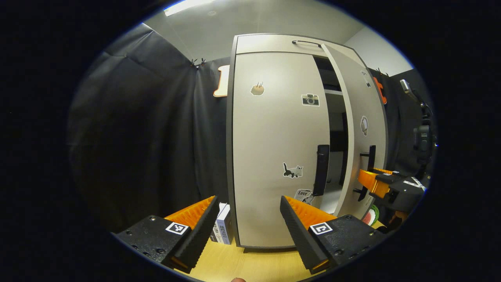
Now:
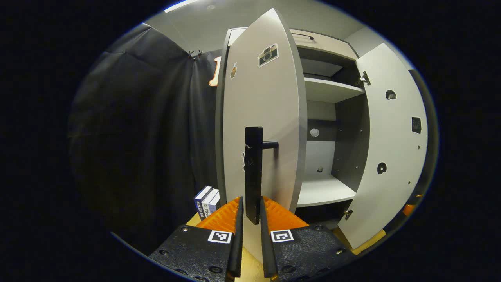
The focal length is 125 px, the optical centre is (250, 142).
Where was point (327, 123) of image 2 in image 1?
[338, 134]
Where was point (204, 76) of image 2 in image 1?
[207, 86]
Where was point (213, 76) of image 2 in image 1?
[217, 86]
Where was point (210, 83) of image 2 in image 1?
[215, 93]
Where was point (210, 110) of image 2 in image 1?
[215, 121]
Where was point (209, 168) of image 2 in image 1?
[214, 181]
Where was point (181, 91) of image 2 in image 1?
[185, 100]
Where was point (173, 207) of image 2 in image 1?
hidden
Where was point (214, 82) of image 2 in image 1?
[219, 93]
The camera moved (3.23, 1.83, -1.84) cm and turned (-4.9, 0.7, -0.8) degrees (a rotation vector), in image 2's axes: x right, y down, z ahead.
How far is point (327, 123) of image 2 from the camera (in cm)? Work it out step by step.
Match in image 1: (338, 134)
Lens distortion: too large to triangulate
Estimated depth ~ 53.9 cm
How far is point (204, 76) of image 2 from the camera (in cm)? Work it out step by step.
Match in image 1: (207, 86)
Lens distortion: too large to triangulate
Estimated depth ~ 72.4 cm
